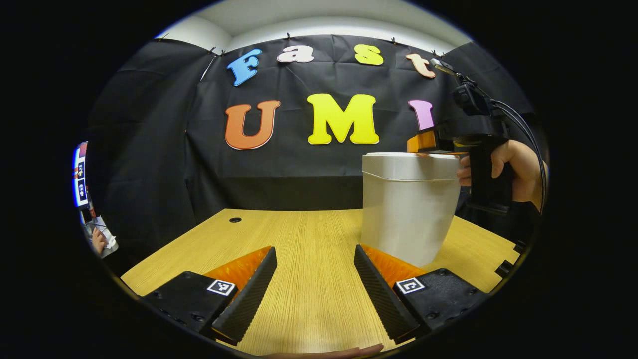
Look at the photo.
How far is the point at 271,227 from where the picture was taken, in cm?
51.8
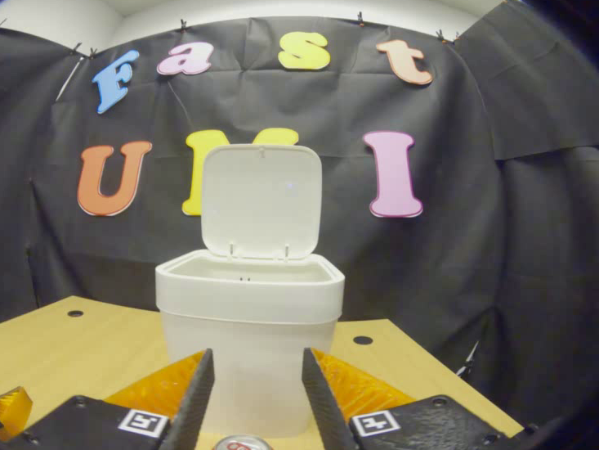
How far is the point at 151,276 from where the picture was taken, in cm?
70.2
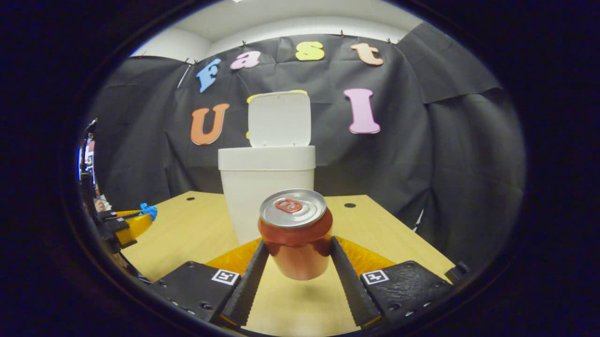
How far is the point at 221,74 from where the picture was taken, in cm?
71.3
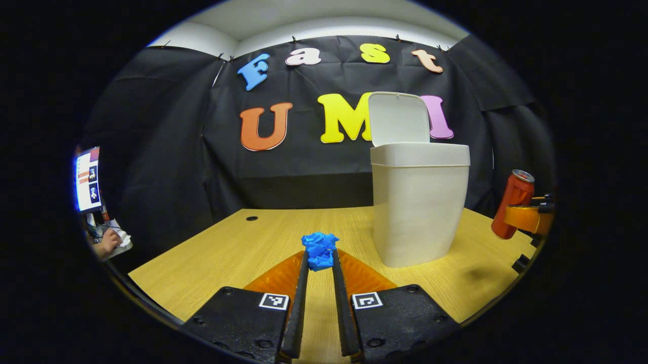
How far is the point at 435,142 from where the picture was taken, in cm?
63.1
